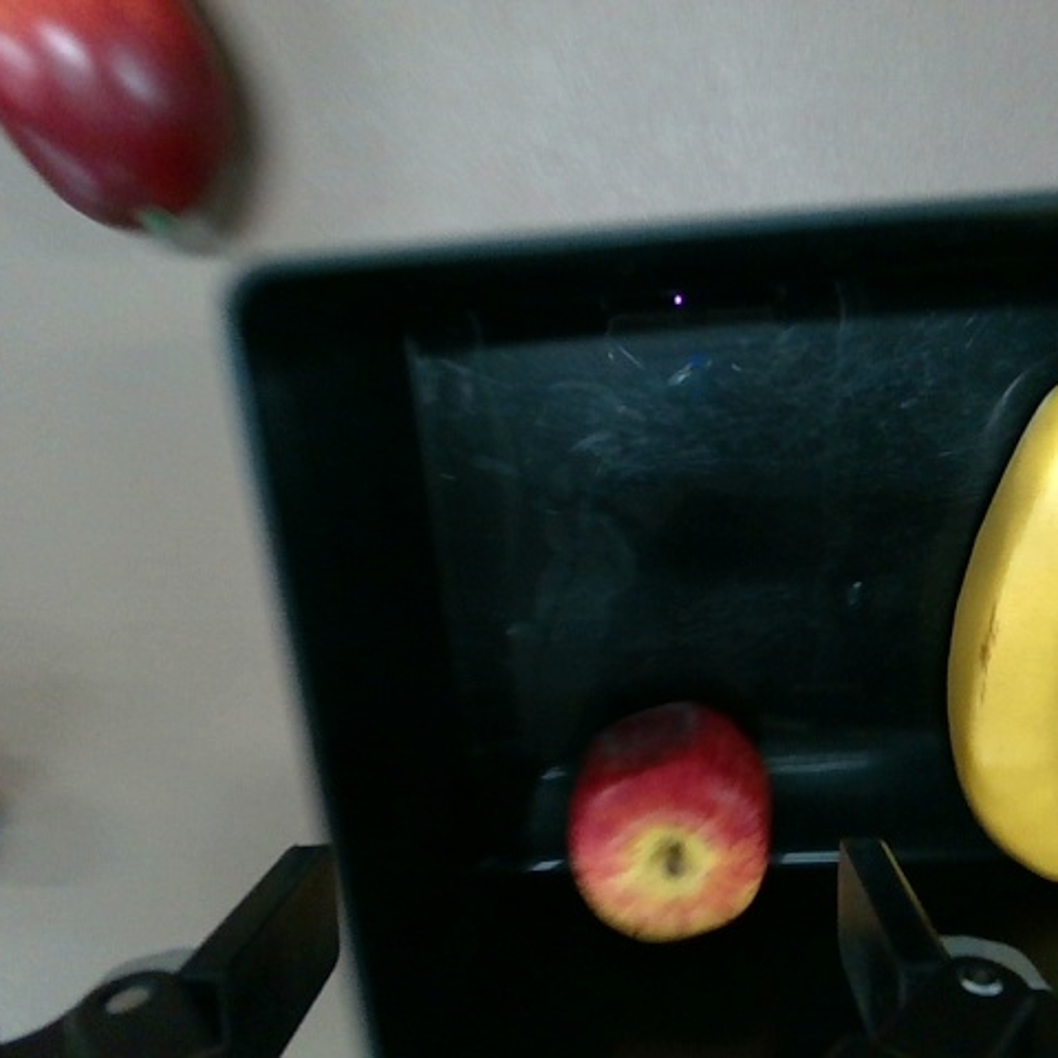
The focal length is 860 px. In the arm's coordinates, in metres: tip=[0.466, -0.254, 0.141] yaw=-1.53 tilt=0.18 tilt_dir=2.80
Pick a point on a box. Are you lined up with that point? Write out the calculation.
Box: pixel (331, 664)
Where the gripper would land: (645, 603)
Gap right in the picture ≈ -0.081 m
Gap up in the picture ≈ 0.011 m, after correcting for the viewing angle (in raw pixels, the point is below the landing spot)
Picture right, in the arm's axes = (cos(yaw), sin(yaw)) = (cos(-1.53), sin(-1.53)) = (0.041, -0.999)
Picture up, in the arm's axes = (-sin(yaw), cos(yaw)) = (0.999, 0.041)
Move = gap right × picture right + gap up × picture up = -0.081 × (0.041, -0.999) + 0.011 × (0.999, 0.041) = (0.008, 0.081) m
Target = tip + move = (0.466, -0.254) + (0.008, 0.081) = (0.474, -0.173) m
Length of the move = √(0.008² + 0.081²) = 0.081 m
Lined up (within 0.02 m)? 0.081 ≥ 0.02, so no
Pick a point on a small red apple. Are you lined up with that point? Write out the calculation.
Small red apple: pixel (671, 821)
Where the gripper would land: (645, 603)
Gap right in the picture ≈ 0.011 m
Gap up in the picture ≈ -0.048 m
Picture right, in the arm's axes = (cos(yaw), sin(yaw)) = (cos(-1.53), sin(-1.53)) = (0.041, -0.999)
Picture up, in the arm's axes = (-sin(yaw), cos(yaw)) = (0.999, 0.041)
Move = gap right × picture right + gap up × picture up = 0.011 × (0.041, -0.999) + (-0.048) × (0.999, 0.041) = (-0.048, -0.013) m
Target = tip + move = (0.466, -0.254) + (-0.048, -0.013) = (0.418, -0.267) m
Length of the move = √((-0.048)² + (-0.013)²) = 0.050 m
Lined up (within 0.02 m)? 0.050 ≥ 0.02, so no
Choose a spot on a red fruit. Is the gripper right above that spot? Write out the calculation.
Red fruit: pixel (98, 100)
Where the gripper would land: (645, 603)
Gap right in the picture ≈ -0.142 m
Gap up in the picture ≈ 0.162 m
Picture right, in the arm's axes = (cos(yaw), sin(yaw)) = (cos(-1.53), sin(-1.53)) = (0.041, -0.999)
Picture up, in the arm's axes = (-sin(yaw), cos(yaw)) = (0.999, 0.041)
Move = gap right × picture right + gap up × picture up = -0.142 × (0.041, -0.999) + 0.162 × (0.999, 0.041) = (0.156, 0.148) m
Target = tip + move = (0.466, -0.254) + (0.156, 0.148) = (0.622, -0.106) m
Length of the move = √(0.156² + 0.148²) = 0.215 m
Lined up (within 0.02 m)? 0.215 ≥ 0.02, so no
